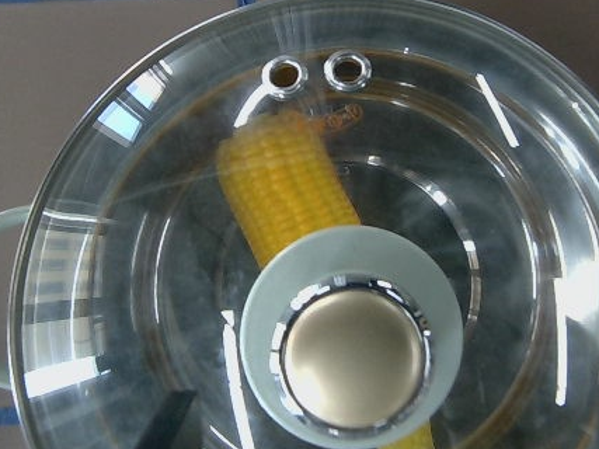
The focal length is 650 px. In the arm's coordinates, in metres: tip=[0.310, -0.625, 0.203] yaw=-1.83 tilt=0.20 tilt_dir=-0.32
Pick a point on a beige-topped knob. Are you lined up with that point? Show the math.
Beige-topped knob: at (357, 355)
Spot straight below the gripper: (392, 393)
Gap right in the image ≈ -0.009 m
Gap up in the image ≈ 0.010 m
Image right, in the arm's axes = (cos(yaw), sin(yaw)) = (cos(-1.83), sin(-1.83)) = (-0.256, -0.967)
Image up, in the arm's axes = (-sin(yaw), cos(yaw)) = (0.967, -0.256)
Move = gap right × image right + gap up × image up = -0.009 × (-0.256, -0.967) + 0.010 × (0.967, -0.256) = (0.012, 0.006) m
Target = tip + move = (0.310, -0.625) + (0.012, 0.006) = (0.322, -0.619) m
Distance to move = √(0.012² + 0.006²) = 0.013 m
Lined up (within 0.02 m)? 0.013 < 0.02, so yes
